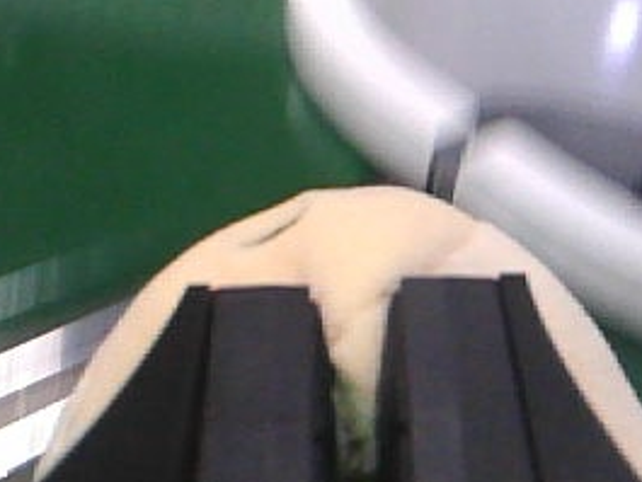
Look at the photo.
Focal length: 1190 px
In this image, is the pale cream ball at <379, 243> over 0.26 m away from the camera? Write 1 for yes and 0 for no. 0
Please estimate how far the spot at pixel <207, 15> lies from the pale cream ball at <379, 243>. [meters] 0.71
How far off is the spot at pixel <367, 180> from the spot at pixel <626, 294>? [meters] 0.16
